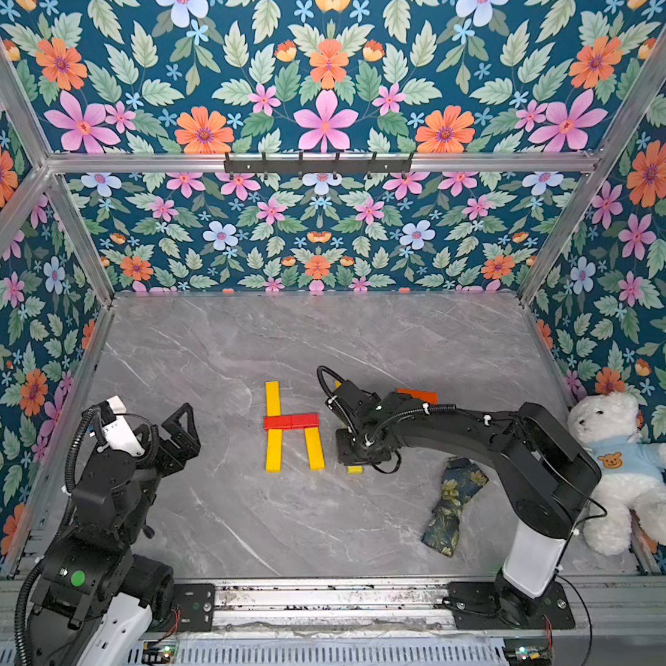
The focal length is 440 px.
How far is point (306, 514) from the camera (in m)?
0.86
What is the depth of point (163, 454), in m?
0.61
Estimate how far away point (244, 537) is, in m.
0.83
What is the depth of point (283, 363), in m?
1.08
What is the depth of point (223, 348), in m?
1.11
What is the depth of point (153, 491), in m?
0.59
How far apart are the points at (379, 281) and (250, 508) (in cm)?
69.8
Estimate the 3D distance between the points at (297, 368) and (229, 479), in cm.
30.6
